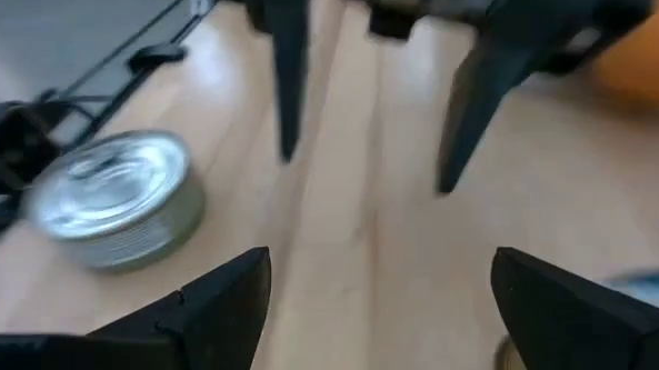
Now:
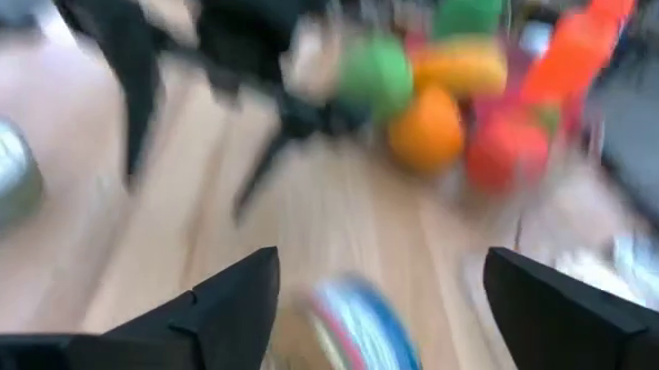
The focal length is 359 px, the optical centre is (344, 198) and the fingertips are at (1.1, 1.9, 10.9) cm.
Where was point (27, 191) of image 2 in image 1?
[193, 198]
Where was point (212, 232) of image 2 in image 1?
[393, 215]
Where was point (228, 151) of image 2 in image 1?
[388, 110]
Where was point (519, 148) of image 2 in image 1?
out of view
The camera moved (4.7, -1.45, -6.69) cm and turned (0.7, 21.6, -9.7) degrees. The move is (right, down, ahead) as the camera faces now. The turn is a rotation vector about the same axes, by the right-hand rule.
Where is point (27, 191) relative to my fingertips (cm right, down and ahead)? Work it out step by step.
In image 1: (193, 198)
Lens distortion: small
With the camera's turn undone = (193, 198) rotated by (-0.7, -21.6, 9.7) degrees = (-4, 156)
Disparity in y = 156 - 191 = -35 px
Pixels from centre = 156 - 198 = -42 px
Depth = (focal length * move down - pixels from centre * move ahead) / disparity = (359 * (-1.45) - (-42) * (-6.69)) / (-35) = (-520.55 - 280.98) / (-35) = -801.53 / (-35) = 22.9 cm
Right of the camera ~ -20.6 cm
Down from the camera ~ -0.4 cm
Offset = (right, down, depth) - fingertips = (-20.6, -0.4, 22.9) - (1.1, 1.9, 10.9) = (-21.7, -2.3, 12.0) cm
Is that point where the fingertips would close? no
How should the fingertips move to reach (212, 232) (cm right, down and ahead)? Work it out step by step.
In image 1: (393, 215)
Lens distortion: small
With the camera's turn undone = (393, 215) rotated by (-0.7, -21.6, 9.7) degrees = (252, 216)
Disparity in x = 252 - 212 = 40 px
Pixels from centre = 252 - 344 = -92 px
Depth = (focal length * move right - pixels from centre * move ahead) / disparity = (359 * 4.7 - (-92) * (-6.69)) / 40 = (1687.3 - 615.48) / 40 = 1071.82 / 40 = 26.8 cm
Right of the camera = (x - centre x) * depth / focal length = (212 - 344) * 26.8 / 359 = -9.9 cm
Down from the camera = (y - centre y) * depth / focal length = (232 - 198) * 26.8 / 359 = 2.5 cm
Offset = (right, down, depth) - fingertips = (-9.9, 2.5, 26.8) - (1.1, 1.9, 10.9) = (-11.0, 0.6, 15.9) cm
Is that point where the fingertips would close? no
